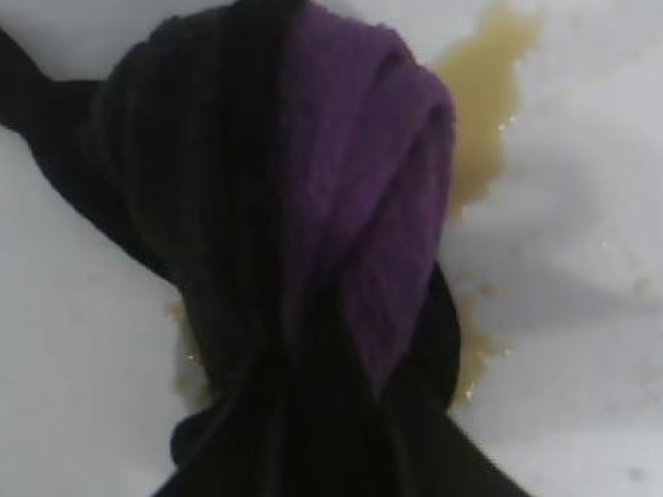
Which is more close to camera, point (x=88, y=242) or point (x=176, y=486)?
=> Point (x=176, y=486) is closer.
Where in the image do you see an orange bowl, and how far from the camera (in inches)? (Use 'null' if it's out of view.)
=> null
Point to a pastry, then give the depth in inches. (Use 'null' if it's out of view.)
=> null
